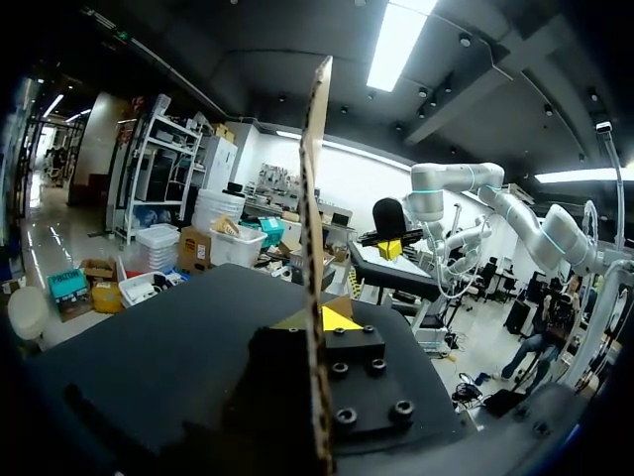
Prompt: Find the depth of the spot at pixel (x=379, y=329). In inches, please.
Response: 21.0 in

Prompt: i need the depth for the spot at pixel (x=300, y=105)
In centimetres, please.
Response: 433.3 cm

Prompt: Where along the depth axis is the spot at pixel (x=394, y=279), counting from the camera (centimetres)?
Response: 127.7 cm

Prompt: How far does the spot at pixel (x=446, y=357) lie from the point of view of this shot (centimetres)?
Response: 155.5 cm

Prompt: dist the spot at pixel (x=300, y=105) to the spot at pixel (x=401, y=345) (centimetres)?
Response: 515.4 cm

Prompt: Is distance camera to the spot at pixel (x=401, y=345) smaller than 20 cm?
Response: No

